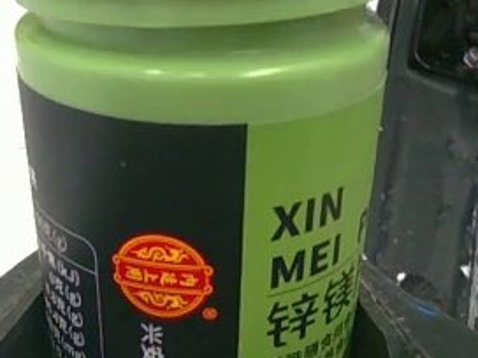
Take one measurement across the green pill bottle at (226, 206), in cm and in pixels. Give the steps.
Actual size ≈ 4.4 cm
Edges: (35, 211), (367, 203)
Size in the image = √((367 − 35)² + (211 − 203)²) = 332 px
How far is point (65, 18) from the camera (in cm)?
7.5
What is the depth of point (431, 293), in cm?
34.2
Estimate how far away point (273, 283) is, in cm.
8.4
